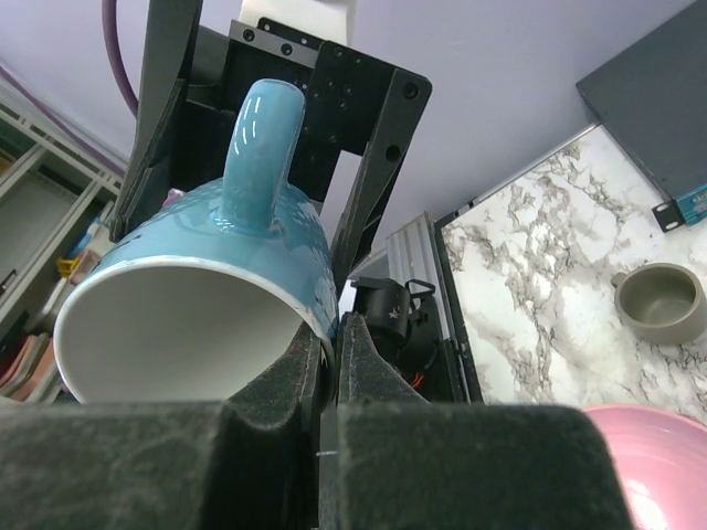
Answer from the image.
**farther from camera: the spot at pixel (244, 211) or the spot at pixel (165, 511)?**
Looks like the spot at pixel (244, 211).

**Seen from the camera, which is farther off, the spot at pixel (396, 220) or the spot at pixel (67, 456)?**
Probably the spot at pixel (396, 220).

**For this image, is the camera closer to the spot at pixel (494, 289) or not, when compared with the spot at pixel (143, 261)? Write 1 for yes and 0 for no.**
0

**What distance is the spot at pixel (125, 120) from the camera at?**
65.0 centimeters, roughly.

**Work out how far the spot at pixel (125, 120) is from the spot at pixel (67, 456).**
My estimate is 74.0 centimeters.

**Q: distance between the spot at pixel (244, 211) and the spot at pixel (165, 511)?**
approx 9.4 centimeters

